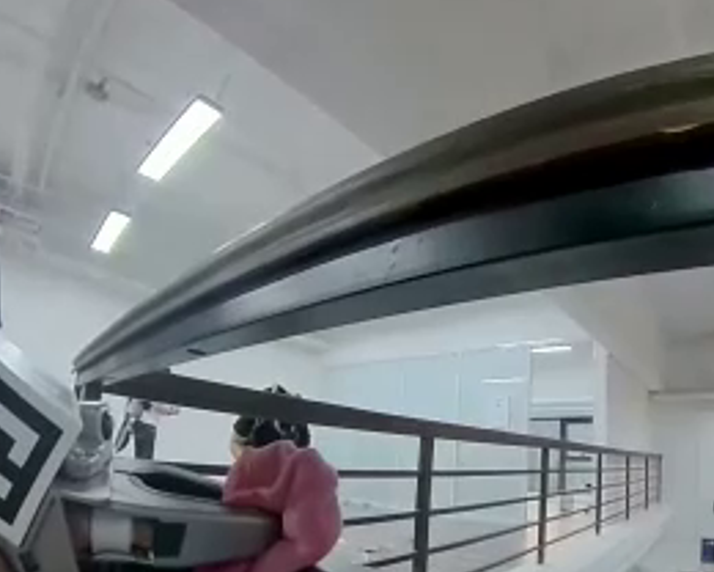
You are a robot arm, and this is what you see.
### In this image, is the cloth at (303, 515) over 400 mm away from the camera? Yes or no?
no

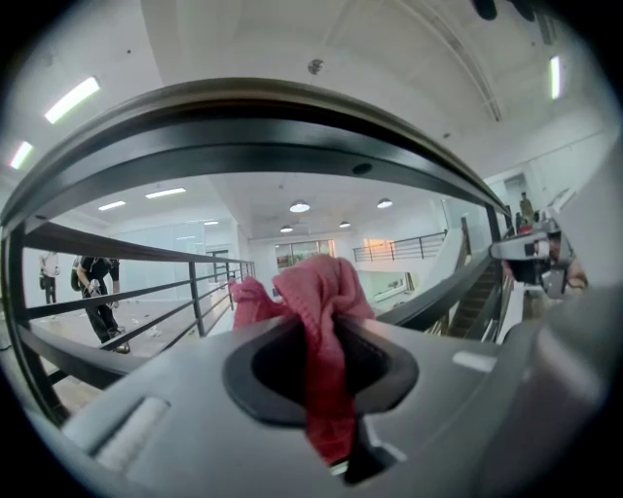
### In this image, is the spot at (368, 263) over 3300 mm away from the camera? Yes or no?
yes

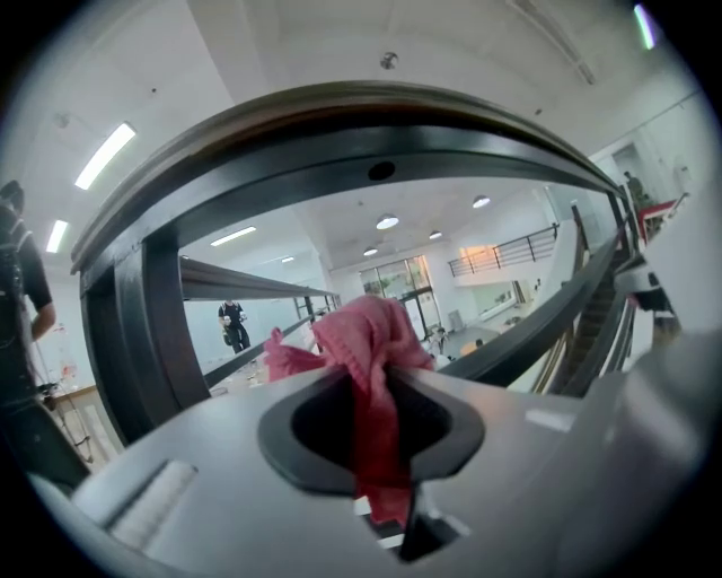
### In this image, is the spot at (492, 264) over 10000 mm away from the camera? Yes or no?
no

